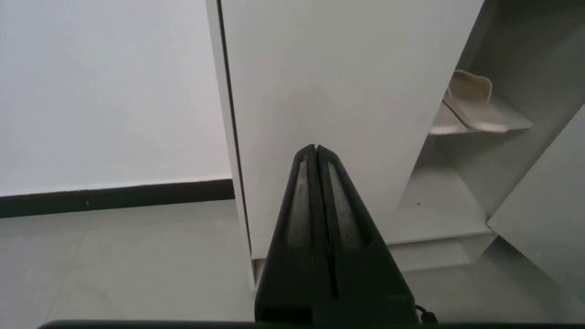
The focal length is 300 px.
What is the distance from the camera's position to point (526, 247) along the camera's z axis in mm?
561

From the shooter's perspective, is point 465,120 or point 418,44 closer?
point 418,44

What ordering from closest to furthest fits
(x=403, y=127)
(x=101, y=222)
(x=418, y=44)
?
(x=418, y=44) < (x=403, y=127) < (x=101, y=222)

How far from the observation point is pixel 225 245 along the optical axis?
2.410 ft

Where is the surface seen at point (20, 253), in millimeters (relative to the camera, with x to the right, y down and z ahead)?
(-646, 205, 709)

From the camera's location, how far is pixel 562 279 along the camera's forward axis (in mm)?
522

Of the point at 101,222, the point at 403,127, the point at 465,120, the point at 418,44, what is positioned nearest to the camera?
the point at 418,44

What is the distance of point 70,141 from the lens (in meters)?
0.658

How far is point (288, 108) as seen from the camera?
327 mm

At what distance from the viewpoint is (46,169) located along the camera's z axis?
70.0 cm

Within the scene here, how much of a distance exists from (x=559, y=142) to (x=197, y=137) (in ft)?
2.210

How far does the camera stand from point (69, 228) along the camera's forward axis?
2.483 feet

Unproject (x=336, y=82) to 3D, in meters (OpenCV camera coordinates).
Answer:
(0.046, -0.089, 0.317)

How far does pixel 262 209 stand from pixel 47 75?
494 millimetres

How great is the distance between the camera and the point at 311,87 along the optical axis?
1.032 feet

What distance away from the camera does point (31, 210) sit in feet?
2.519

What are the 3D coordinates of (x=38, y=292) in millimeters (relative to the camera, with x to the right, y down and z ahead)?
(-552, 273, 649)

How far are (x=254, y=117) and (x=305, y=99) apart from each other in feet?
0.192

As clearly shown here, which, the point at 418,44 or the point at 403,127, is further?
the point at 403,127

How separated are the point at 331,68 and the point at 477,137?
1.669 feet

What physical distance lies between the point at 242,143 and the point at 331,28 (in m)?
0.153

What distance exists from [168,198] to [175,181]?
0.061 m

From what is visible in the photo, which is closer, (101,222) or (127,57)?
(127,57)
